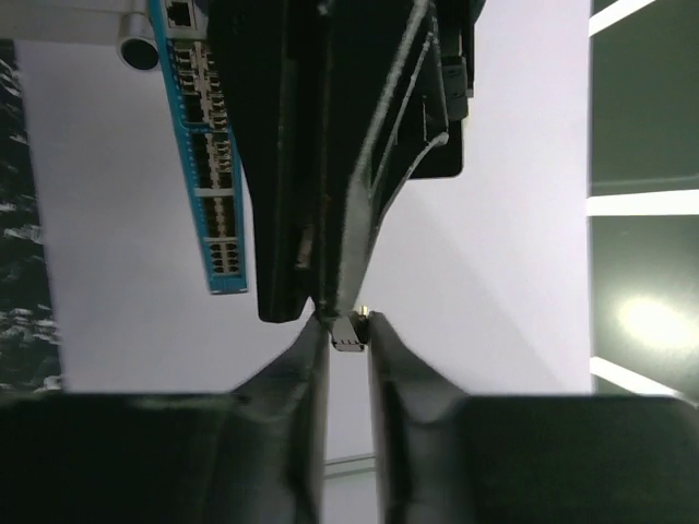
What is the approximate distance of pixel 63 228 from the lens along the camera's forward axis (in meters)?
0.638

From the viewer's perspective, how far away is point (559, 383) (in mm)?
831

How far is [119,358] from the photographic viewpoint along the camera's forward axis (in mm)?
674

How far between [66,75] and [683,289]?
1033 mm

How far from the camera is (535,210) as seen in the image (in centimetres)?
77.4

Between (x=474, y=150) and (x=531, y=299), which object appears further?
(x=531, y=299)

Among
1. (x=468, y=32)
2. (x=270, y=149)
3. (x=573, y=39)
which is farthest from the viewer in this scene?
(x=573, y=39)

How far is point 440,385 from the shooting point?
8.3 centimetres

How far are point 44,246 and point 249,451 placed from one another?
733 millimetres

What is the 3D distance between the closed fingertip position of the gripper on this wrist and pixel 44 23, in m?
0.397

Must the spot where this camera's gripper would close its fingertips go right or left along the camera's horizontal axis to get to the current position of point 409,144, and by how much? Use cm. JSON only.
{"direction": "right", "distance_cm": 2.0}

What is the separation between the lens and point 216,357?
0.700 m

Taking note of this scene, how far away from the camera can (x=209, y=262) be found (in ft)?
1.402

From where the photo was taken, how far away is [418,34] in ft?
0.304

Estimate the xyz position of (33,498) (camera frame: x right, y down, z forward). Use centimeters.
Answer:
(-2.3, 1.6, 3.0)

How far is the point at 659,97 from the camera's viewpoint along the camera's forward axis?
0.711 m

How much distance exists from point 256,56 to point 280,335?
642 mm

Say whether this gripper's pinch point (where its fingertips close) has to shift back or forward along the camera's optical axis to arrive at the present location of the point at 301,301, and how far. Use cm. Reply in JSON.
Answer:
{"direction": "back", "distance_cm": 3.8}

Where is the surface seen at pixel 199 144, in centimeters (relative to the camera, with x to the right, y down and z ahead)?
(-10.7, -8.4, 29.4)

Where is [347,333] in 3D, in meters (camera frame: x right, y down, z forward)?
(-0.002, 0.020, 0.126)

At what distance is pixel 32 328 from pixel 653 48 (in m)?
1.054

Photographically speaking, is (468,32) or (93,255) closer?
(468,32)

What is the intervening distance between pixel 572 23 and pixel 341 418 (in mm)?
802

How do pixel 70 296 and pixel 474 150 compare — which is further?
pixel 474 150

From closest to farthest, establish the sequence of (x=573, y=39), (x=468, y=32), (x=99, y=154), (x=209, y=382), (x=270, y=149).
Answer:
1. (x=270, y=149)
2. (x=468, y=32)
3. (x=99, y=154)
4. (x=209, y=382)
5. (x=573, y=39)

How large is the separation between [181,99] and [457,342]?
0.639 metres

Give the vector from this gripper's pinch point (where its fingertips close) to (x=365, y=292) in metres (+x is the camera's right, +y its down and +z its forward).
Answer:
(0.022, 0.024, 0.585)
